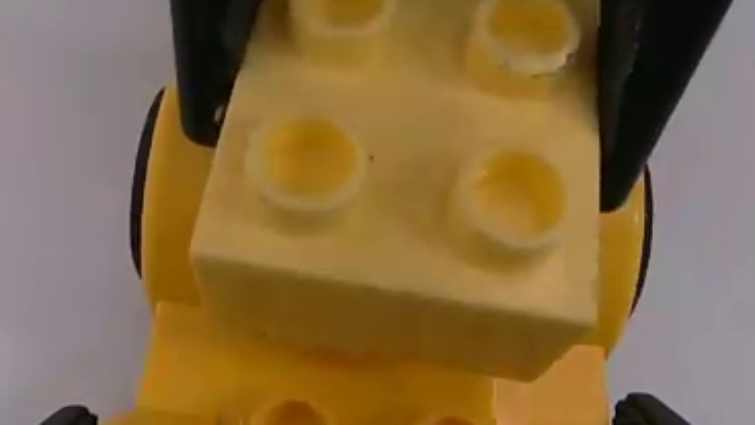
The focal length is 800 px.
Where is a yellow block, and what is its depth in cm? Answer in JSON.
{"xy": [399, 208], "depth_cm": 7.4}
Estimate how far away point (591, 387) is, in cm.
9.4
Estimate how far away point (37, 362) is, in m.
0.10
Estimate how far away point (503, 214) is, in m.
0.07
